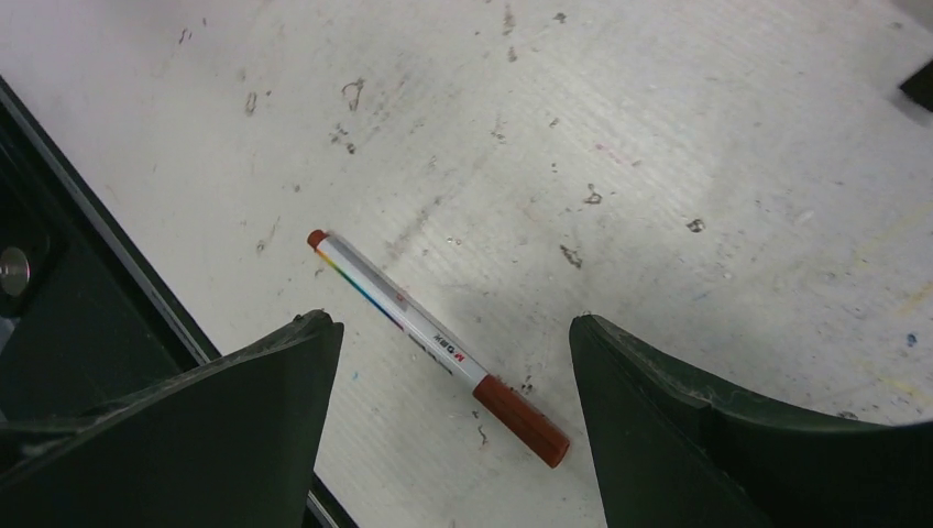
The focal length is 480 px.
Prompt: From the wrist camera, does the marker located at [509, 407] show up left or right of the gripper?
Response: right

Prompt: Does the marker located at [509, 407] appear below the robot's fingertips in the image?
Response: yes

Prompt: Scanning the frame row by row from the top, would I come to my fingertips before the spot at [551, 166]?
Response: no

